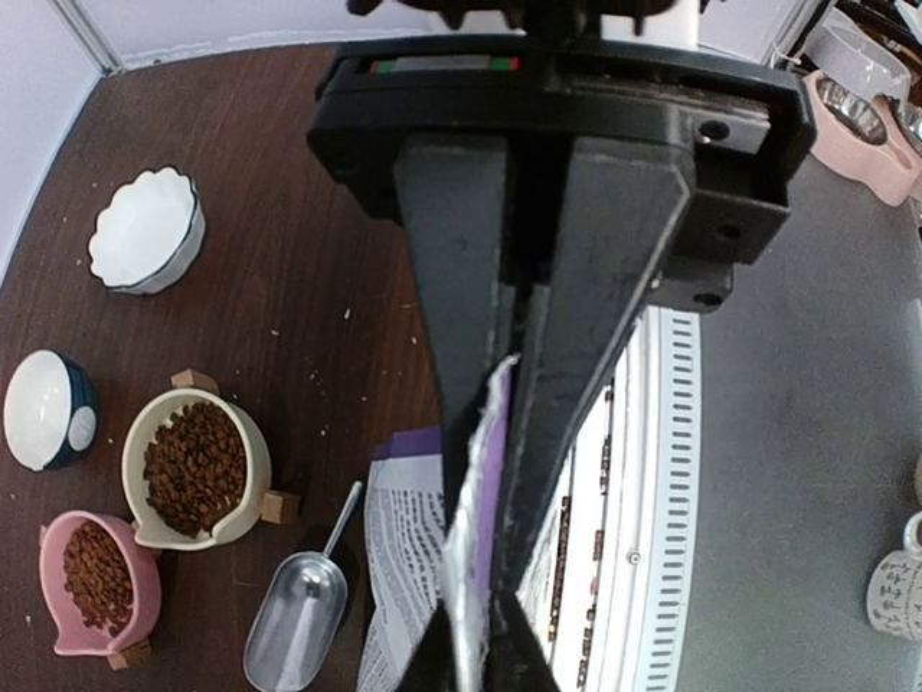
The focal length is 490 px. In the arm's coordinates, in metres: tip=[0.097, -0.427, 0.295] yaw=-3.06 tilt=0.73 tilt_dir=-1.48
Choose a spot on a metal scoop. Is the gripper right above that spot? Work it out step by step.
Metal scoop: at (298, 616)
Going straight down, the gripper lands at: (479, 612)
Offset right in the picture ≈ -0.139 m
Offset up in the picture ≈ -0.070 m
Picture right, in the arm's axes = (cos(yaw), sin(yaw)) = (cos(-3.06), sin(-3.06)) = (-0.997, -0.082)
Picture up, in the arm's axes = (-sin(yaw), cos(yaw)) = (0.082, -0.997)
Move = offset right · picture right + offset up · picture up = -0.139 · (-0.997, -0.082) + (-0.070) · (0.082, -0.997) = (0.133, 0.081) m
New position = tip + move = (0.097, -0.427) + (0.133, 0.081) = (0.230, -0.346) m
Distance to move = √(0.133² + 0.081²) = 0.156 m
Lined up (within 0.02 m)? 0.156 ≥ 0.02, so no
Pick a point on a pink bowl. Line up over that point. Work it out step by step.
Pink bowl: at (146, 606)
Going straight down, the gripper lands at: (479, 612)
Offset right in the picture ≈ -0.273 m
Offset up in the picture ≈ -0.081 m
Picture right, in the arm's axes = (cos(yaw), sin(yaw)) = (cos(-3.06), sin(-3.06)) = (-0.997, -0.082)
Picture up, in the arm's axes = (-sin(yaw), cos(yaw)) = (0.082, -0.997)
Move = offset right · picture right + offset up · picture up = -0.273 · (-0.997, -0.082) + (-0.081) · (0.082, -0.997) = (0.266, 0.103) m
New position = tip + move = (0.097, -0.427) + (0.266, 0.103) = (0.363, -0.324) m
Distance to move = √(0.266² + 0.103²) = 0.285 m
Already lined up (within 0.02 m)? 0.285 ≥ 0.02, so no
